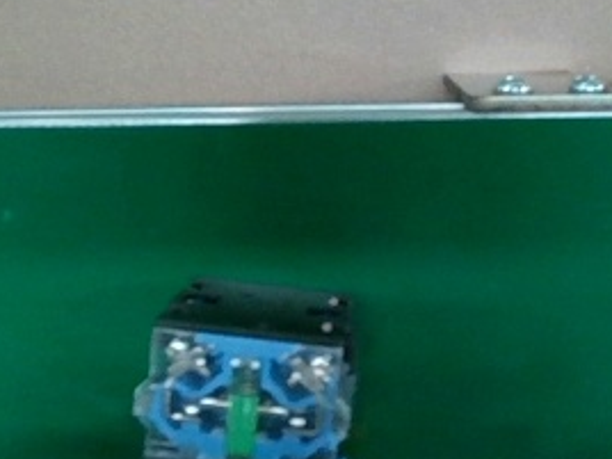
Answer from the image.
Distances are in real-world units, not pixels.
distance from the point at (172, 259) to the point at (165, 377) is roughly 3.2 cm
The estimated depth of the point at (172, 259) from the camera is 17.6 cm.
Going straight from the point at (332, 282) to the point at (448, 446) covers 4.2 cm.
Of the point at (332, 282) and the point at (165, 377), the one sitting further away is the point at (332, 282).
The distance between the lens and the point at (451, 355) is 17.5 cm.
